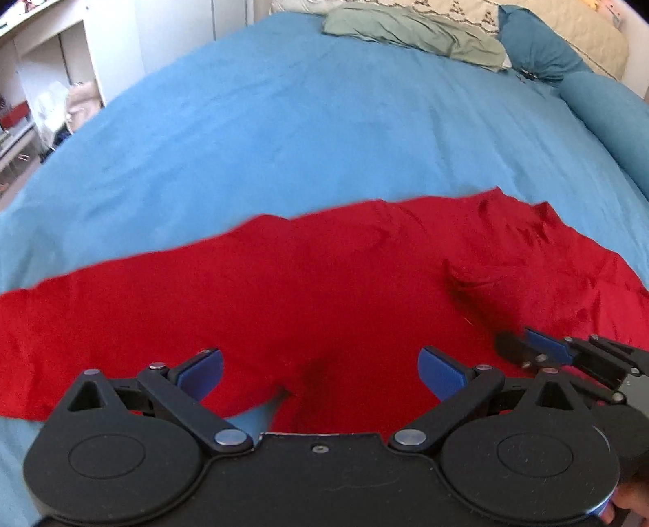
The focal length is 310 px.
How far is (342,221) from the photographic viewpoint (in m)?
0.24

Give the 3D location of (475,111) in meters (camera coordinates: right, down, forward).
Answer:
(0.278, -0.285, 0.459)

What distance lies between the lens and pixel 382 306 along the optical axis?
20.2 cm

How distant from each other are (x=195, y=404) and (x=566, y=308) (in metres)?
0.29

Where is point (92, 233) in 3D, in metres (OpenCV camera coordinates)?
(-0.220, -0.031, 0.224)

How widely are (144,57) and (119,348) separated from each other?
2.757ft

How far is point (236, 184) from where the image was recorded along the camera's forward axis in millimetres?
274

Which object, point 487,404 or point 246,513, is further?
point 487,404

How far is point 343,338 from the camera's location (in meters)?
0.19

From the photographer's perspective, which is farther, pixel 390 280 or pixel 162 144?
pixel 162 144

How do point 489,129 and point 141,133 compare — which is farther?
point 489,129

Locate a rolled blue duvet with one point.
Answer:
(610, 116)

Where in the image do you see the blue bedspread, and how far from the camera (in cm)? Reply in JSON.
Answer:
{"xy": [304, 120], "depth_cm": 36.2}

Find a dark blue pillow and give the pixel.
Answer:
[540, 47]

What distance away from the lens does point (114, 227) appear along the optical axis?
0.23 m

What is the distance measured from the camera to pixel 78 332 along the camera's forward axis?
0.550 feet

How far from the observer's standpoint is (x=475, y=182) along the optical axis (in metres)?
0.31

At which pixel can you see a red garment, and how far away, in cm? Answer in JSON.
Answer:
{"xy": [324, 292], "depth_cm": 20.6}

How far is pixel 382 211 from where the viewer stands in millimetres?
256

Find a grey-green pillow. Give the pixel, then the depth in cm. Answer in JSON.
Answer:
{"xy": [413, 28], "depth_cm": 73.4}

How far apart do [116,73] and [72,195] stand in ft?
1.73

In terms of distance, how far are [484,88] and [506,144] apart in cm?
31.9
